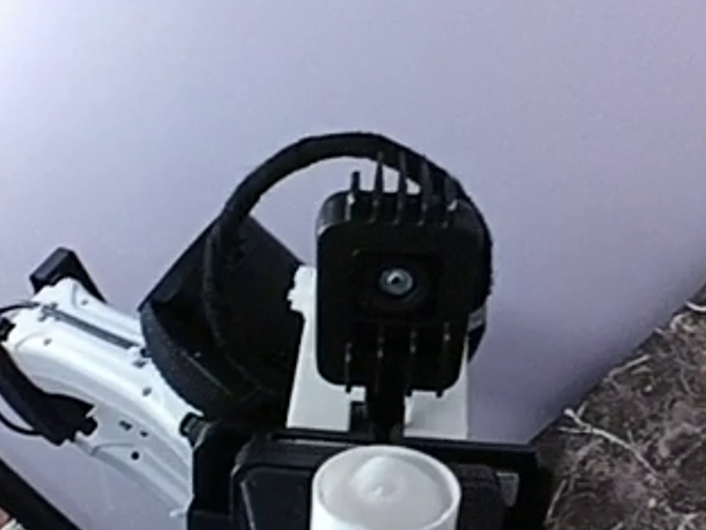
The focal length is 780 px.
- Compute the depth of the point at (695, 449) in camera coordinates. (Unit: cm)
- That's 56.7 cm.
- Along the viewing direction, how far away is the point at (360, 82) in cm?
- About 68.5 cm from the camera.
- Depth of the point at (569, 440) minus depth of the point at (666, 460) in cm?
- Around 11.6 cm, I think.
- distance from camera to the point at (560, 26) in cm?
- Its depth is about 69.5 cm.
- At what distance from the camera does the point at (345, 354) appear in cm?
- That's 18.7 cm.
